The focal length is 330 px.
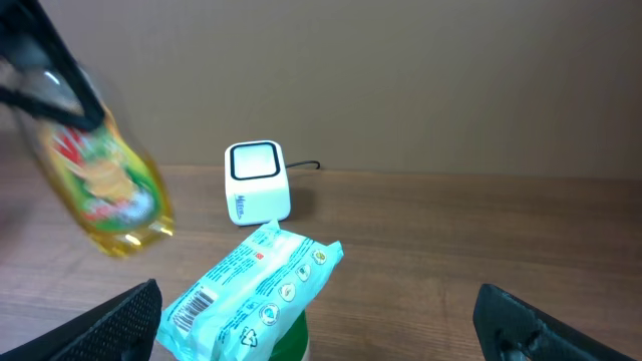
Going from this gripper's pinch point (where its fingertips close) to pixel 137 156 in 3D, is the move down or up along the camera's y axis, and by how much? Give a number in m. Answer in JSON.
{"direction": "up", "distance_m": 0.051}

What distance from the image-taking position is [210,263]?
0.394 meters

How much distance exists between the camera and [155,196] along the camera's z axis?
0.243 metres

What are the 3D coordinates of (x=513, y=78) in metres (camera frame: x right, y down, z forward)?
(0.307, -0.159, 0.508)

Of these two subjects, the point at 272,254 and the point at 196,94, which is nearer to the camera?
the point at 272,254

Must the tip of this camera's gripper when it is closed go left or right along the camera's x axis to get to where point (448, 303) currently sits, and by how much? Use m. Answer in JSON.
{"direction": "right", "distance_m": 0.131}

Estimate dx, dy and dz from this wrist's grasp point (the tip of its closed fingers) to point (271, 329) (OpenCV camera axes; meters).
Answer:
(-0.026, 0.049, 0.086)

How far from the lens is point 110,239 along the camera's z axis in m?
0.225

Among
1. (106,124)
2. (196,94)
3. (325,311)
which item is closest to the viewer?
(106,124)

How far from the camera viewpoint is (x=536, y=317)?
2.77 inches

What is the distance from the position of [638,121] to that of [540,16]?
0.235 metres

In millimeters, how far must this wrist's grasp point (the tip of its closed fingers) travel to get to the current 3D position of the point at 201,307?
125

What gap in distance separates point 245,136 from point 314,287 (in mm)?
474

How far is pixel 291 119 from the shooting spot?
60.4 centimetres

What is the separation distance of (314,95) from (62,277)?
0.443 metres

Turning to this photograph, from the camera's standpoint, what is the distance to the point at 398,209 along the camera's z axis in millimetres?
489

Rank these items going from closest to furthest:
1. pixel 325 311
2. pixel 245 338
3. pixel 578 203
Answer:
pixel 245 338
pixel 325 311
pixel 578 203

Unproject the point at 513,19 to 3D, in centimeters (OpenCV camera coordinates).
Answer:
(28.6, -23.4, 47.1)

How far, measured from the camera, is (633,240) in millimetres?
399

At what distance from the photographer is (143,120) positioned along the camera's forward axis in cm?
66.0

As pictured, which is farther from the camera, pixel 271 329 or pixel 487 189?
pixel 487 189

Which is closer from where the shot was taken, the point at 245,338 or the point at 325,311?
the point at 245,338

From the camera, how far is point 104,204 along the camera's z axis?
216 mm

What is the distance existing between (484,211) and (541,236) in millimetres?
78

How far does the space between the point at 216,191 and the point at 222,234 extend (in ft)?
0.462

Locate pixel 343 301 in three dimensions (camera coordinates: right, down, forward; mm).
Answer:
(26, 124, 332)

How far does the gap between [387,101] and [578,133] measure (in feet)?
1.033
